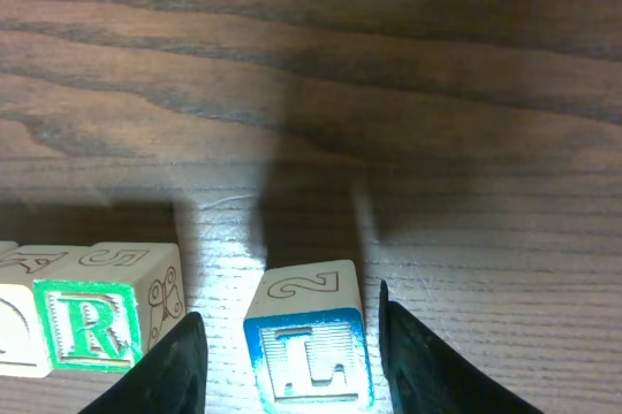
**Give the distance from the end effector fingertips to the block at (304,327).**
0.008m

